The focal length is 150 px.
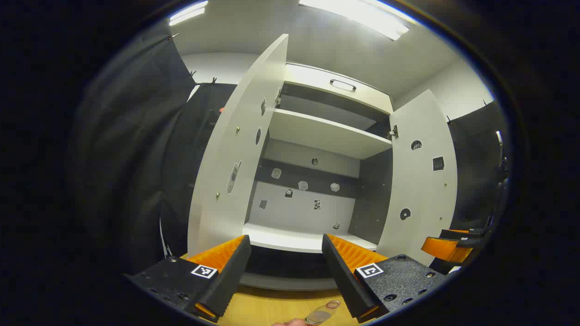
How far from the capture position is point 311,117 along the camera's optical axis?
1.491 ft

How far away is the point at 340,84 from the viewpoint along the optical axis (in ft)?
1.610

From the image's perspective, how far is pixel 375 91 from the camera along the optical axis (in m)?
0.510

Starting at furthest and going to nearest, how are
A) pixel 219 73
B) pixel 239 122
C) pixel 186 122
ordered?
1. pixel 219 73
2. pixel 186 122
3. pixel 239 122

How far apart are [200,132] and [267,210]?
0.663 meters

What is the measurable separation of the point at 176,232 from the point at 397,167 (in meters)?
1.155

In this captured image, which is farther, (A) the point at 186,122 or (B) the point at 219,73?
(B) the point at 219,73

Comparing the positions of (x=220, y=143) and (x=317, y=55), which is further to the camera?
(x=317, y=55)

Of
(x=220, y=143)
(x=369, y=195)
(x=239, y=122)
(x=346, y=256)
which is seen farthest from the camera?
(x=369, y=195)

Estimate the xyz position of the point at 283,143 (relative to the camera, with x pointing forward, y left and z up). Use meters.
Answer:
(0.686, 0.032, 0.103)

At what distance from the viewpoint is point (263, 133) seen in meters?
0.363

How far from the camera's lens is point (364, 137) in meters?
0.477

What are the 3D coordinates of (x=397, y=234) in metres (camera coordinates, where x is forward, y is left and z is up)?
(0.313, -0.338, -0.251)

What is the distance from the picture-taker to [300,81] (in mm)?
474

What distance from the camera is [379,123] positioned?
0.577m

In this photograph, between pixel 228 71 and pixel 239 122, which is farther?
pixel 228 71

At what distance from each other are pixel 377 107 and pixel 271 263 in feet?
2.873

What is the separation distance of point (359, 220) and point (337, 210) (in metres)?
0.126

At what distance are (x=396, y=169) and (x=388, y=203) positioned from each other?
0.458ft

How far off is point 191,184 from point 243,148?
68.3 centimetres

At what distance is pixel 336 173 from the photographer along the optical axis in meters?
0.693

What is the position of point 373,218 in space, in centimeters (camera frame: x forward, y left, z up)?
(48.0, -33.3, -24.7)

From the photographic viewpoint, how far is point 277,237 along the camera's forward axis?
0.449m
